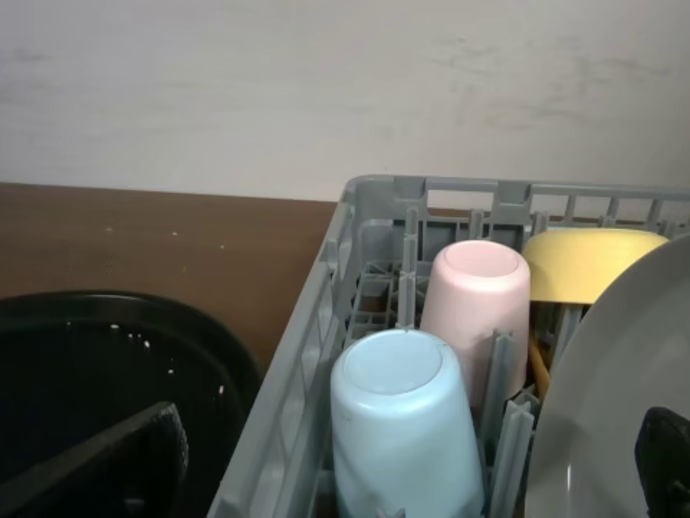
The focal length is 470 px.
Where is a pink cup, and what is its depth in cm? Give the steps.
Position in the image: (476, 304)
Opposite edges: (422, 321), (528, 325)
Span in the image = √((528 - 422)² + (325 - 321)²) = 106 px
Actual span ≈ 6.4 cm
Distance from the camera = focal length · actual span / span in the image = 470 · 6.4 / 106 = 28.4 cm
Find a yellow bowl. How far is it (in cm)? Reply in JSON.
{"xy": [578, 258], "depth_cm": 29.4}
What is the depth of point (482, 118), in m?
0.567
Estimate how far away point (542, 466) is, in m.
0.231
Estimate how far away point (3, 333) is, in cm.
37.1
